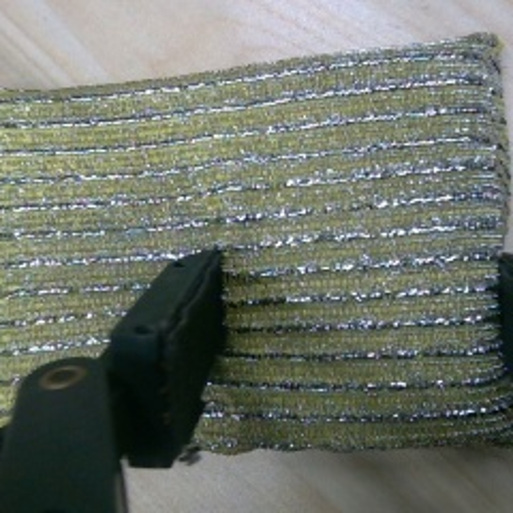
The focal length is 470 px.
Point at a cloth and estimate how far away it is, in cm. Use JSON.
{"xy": [317, 165], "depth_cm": 9.5}
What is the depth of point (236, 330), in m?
0.09
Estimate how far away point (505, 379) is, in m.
0.09
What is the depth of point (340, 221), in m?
0.09
